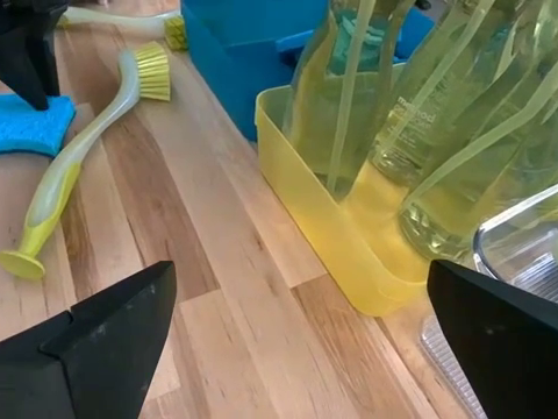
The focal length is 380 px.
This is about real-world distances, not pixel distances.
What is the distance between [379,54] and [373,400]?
21.7 centimetres

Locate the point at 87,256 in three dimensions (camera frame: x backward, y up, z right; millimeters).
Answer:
(-260, -33, -134)

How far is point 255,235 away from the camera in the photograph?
0.953 ft

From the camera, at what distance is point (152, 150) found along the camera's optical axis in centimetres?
33.2

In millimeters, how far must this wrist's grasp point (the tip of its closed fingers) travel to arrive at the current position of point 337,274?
162

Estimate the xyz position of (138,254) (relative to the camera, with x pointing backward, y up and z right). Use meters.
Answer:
(-0.266, -0.032, -0.100)

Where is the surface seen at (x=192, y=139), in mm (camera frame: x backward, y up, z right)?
(-347, 65, -80)

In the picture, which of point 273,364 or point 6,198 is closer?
point 273,364

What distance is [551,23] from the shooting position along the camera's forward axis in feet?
0.600

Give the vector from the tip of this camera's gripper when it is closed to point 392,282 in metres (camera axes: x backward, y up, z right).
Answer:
(-0.098, -0.022, 0.053)

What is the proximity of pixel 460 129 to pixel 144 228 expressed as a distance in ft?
0.786

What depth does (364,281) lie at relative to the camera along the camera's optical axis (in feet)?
0.765

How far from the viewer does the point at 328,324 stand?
25.4 centimetres

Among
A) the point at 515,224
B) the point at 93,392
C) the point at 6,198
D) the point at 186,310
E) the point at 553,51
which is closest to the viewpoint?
the point at 93,392

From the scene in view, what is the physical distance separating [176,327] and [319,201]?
122 mm

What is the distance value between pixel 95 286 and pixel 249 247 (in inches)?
4.27

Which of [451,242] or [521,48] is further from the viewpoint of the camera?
[451,242]

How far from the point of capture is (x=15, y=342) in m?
0.060

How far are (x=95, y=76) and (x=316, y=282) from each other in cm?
31.1

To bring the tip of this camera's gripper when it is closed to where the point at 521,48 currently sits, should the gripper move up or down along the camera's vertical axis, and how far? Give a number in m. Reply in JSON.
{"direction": "up", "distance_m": 0.107}

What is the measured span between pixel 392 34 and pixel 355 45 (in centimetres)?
2.4

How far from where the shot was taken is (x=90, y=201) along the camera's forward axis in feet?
0.946

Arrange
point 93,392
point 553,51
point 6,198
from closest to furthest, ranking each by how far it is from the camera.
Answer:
point 93,392, point 553,51, point 6,198

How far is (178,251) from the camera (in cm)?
27.2

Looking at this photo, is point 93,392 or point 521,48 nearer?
point 93,392

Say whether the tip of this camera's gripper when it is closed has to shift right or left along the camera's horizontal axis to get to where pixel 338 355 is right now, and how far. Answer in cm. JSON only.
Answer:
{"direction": "right", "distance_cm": 3.0}

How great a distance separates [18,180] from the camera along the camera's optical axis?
11.42 inches
